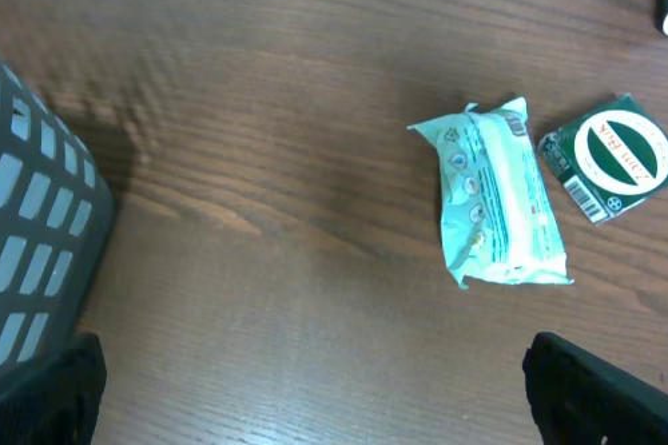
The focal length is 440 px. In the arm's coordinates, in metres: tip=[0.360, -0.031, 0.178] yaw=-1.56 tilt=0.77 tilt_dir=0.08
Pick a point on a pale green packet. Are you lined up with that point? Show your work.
Pale green packet: at (503, 246)
Where the gripper would land if it went straight down: (328, 350)
Gap right in the image ≈ 0.101 m
Gap up in the image ≈ 0.058 m
Image right, in the arm's axes = (cos(yaw), sin(yaw)) = (cos(-1.56), sin(-1.56)) = (0.011, -1.000)
Image up, in the arm's axes = (-sin(yaw), cos(yaw)) = (1.000, 0.011)
Move = gap right × image right + gap up × image up = 0.101 × (0.011, -1.000) + 0.058 × (1.000, 0.011) = (0.059, -0.100) m
Target = tip + move = (0.360, -0.031) + (0.059, -0.100) = (0.419, -0.131) m
Distance to move = √(0.059² + (-0.100)²) = 0.116 m
Lined up (within 0.02 m)? 0.116 ≥ 0.02, so no
